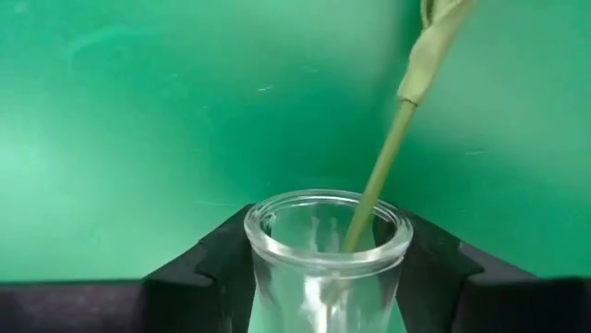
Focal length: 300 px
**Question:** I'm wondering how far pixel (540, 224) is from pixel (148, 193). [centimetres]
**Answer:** 16

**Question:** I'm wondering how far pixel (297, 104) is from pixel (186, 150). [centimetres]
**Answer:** 5

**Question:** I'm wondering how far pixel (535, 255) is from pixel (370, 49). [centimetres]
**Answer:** 11

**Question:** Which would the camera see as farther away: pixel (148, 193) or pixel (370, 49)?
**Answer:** pixel (148, 193)

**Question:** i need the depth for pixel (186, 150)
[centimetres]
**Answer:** 13

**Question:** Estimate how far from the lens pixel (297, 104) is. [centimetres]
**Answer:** 12

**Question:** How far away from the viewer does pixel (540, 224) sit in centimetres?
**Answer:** 12

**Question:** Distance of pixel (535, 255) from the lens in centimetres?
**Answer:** 12

